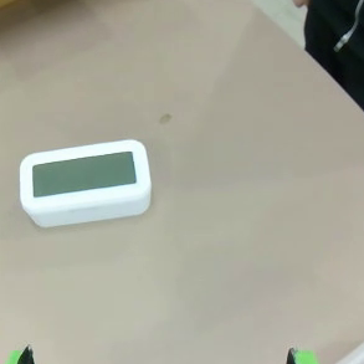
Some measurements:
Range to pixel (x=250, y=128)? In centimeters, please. Pixel (x=250, y=128) sits about 48.8 cm away.
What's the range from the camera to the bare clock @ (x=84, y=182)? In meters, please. It's 0.414 m away.
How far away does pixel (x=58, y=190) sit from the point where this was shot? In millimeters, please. Looks like 409 mm.
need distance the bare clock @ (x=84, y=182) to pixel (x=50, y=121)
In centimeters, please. About 12.7 cm, straight-line.
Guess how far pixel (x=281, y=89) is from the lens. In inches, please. It's roughly 20.2 in from the lens.
